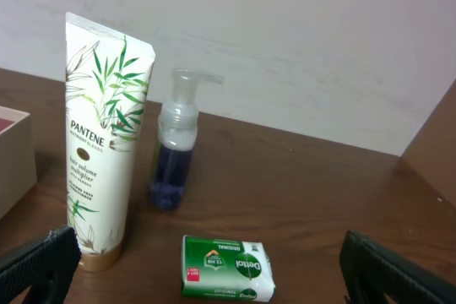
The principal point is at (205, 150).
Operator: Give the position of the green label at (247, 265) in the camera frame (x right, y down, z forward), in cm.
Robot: (4.1, 11.1, 26.5)
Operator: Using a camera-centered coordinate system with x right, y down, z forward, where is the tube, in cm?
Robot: (-5.7, -5.6, 16.5)
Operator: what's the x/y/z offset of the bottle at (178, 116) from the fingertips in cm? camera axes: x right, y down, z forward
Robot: (-2.8, -7.1, 19.7)
